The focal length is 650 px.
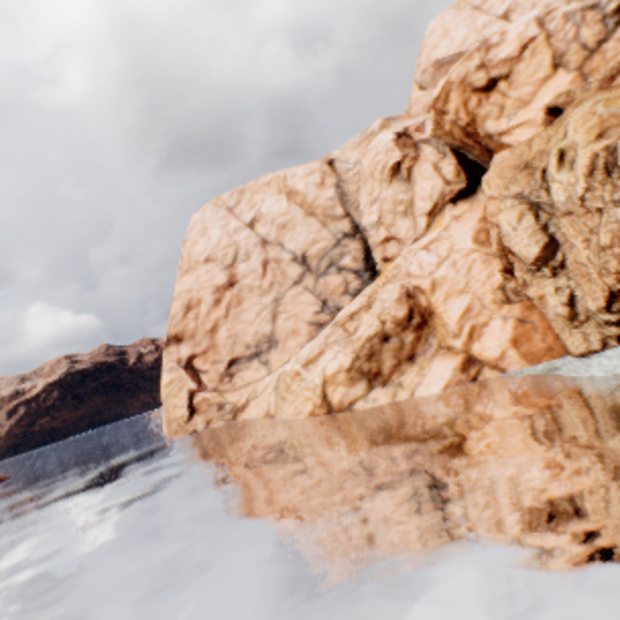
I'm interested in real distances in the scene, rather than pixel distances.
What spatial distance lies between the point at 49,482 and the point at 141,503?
95.2 feet

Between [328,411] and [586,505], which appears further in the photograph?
[328,411]

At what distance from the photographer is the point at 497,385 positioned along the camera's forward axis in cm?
4499

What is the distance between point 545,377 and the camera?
4310cm

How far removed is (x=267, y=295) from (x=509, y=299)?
35056mm

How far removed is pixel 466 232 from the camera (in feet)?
188

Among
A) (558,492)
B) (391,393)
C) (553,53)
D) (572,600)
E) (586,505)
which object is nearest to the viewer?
(572,600)

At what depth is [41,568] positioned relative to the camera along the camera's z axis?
31.7 meters

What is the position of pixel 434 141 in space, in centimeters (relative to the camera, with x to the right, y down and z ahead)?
(1098, -1602, 6440)

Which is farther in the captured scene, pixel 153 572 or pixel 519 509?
pixel 153 572

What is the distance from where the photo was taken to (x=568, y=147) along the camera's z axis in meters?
41.9

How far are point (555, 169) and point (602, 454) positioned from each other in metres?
20.9

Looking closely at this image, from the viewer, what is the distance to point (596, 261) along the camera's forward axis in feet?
130

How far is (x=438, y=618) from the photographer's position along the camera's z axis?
17172 millimetres

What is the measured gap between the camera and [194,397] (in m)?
70.9

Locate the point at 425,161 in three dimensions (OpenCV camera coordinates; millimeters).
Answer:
(10168, -14026, 63991)

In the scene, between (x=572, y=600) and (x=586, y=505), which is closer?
(x=572, y=600)

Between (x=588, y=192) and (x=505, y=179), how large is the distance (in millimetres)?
8101

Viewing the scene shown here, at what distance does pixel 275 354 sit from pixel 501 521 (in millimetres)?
55666

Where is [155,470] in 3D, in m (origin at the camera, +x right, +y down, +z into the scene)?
(-12.69, 12.93, 51.52)

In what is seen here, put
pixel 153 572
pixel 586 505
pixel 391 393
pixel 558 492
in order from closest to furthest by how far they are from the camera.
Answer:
pixel 586 505, pixel 558 492, pixel 153 572, pixel 391 393

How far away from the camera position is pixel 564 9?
192 feet

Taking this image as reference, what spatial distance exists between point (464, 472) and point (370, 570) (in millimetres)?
8569
